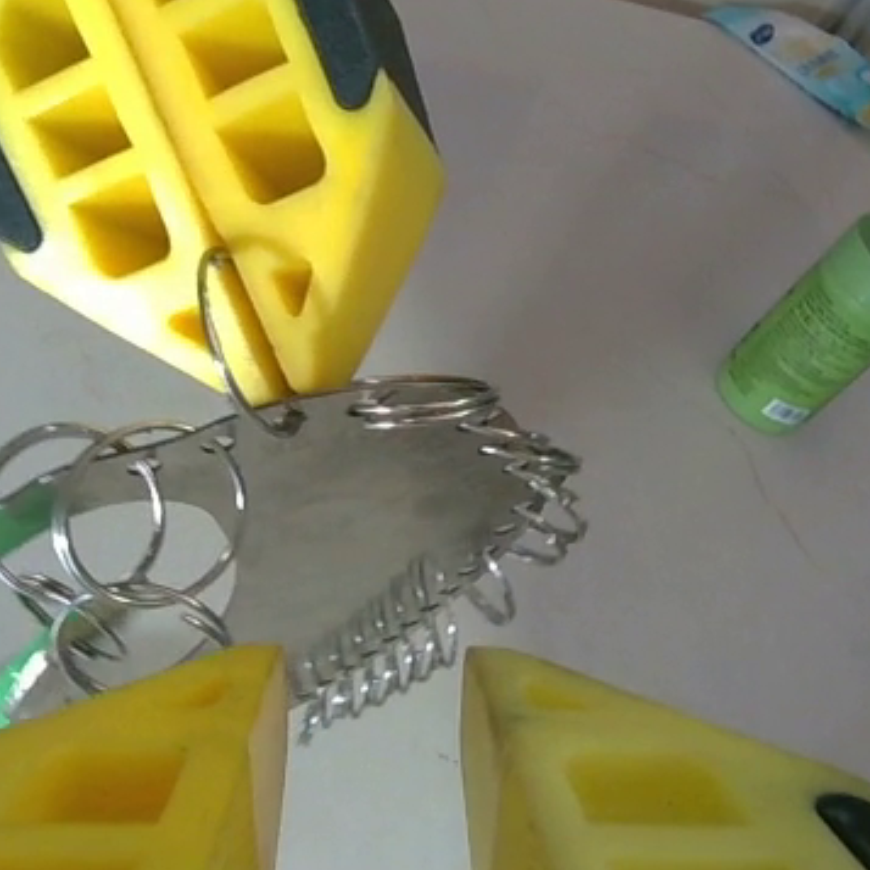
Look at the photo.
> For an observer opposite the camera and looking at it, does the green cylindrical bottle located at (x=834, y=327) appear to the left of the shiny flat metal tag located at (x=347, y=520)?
Yes
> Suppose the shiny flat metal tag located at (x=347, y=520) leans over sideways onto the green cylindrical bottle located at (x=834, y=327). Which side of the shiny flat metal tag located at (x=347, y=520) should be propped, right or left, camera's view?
Right
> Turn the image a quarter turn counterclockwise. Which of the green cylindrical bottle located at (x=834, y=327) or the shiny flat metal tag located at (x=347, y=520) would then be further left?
The green cylindrical bottle
